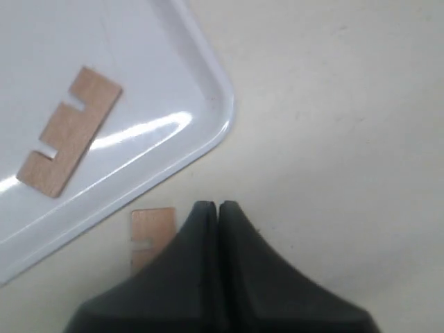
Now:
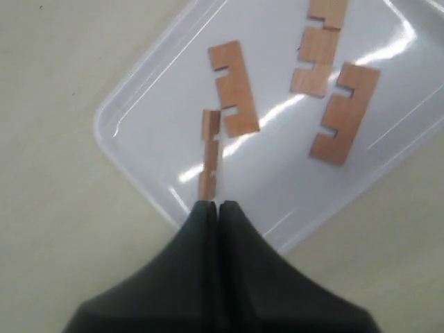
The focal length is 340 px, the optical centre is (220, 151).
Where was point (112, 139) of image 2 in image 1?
out of view
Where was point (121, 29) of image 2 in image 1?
out of view
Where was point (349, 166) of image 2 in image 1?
[67, 199]
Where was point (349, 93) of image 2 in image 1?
[81, 106]
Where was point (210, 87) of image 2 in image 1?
out of view
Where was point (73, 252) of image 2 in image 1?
out of view
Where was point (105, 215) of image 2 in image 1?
out of view
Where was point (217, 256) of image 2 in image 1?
on the gripper
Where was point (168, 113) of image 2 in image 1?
out of view
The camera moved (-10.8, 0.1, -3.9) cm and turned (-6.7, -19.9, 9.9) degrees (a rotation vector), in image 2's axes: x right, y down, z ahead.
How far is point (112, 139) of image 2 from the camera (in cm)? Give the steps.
Match in image 1: out of view, so can't triangulate
Estimated depth ≈ 30.5 cm
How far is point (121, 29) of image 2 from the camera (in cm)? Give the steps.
Match in image 1: out of view, so can't triangulate
Estimated depth ≈ 29.7 cm
